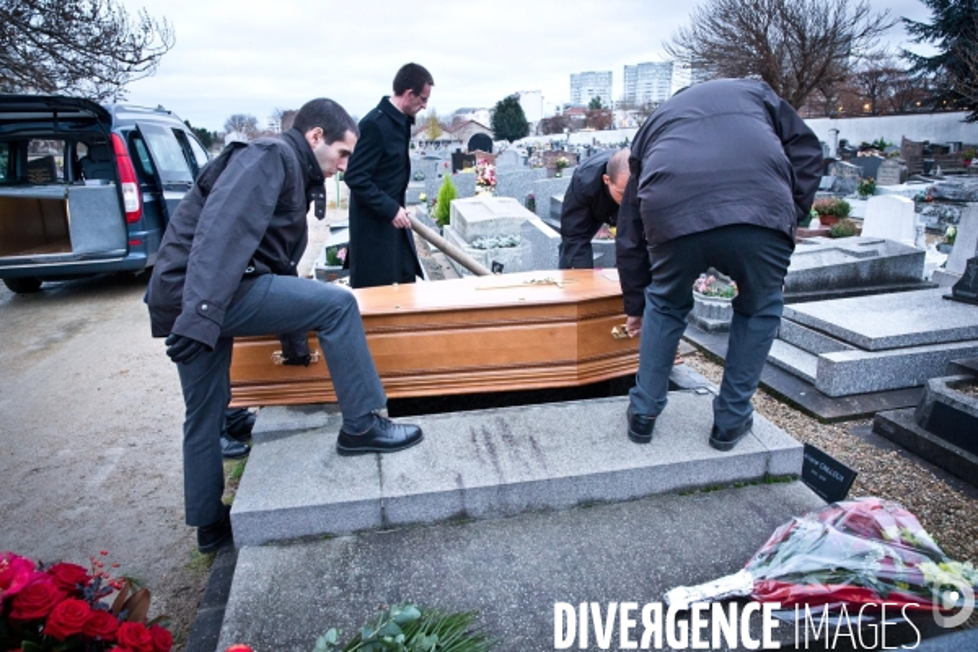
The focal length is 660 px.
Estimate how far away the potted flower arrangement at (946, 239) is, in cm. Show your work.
Edges: (954, 225), (941, 253)
Real span: about 37.1 cm
Span in the image = sqrt((954 - 941)^2 + (253 - 225)^2) = 31 px
Depth = focal length * real span / span in the image = 660 * 37.1 / 31 = 789.9 cm
